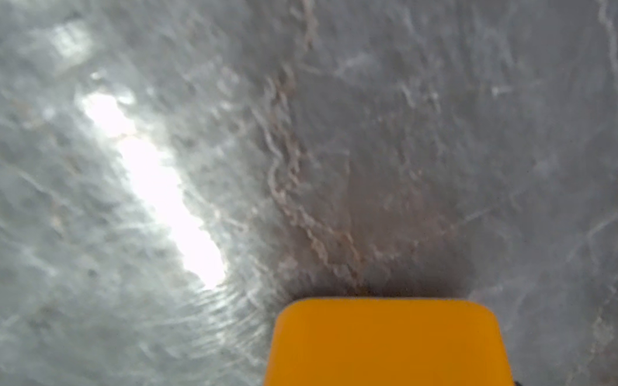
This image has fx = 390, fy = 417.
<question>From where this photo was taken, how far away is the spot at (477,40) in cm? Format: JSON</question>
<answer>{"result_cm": 5.8}</answer>
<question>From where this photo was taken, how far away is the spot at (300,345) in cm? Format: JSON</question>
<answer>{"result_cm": 7.6}</answer>
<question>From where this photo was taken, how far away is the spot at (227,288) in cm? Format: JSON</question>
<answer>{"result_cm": 8.9}</answer>
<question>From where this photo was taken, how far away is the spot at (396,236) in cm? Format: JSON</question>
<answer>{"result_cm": 8.1}</answer>
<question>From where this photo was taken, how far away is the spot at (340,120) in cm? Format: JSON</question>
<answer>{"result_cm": 6.6}</answer>
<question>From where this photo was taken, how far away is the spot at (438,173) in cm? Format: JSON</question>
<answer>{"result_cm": 7.2}</answer>
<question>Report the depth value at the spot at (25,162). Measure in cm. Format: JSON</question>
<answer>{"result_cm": 7.2}</answer>
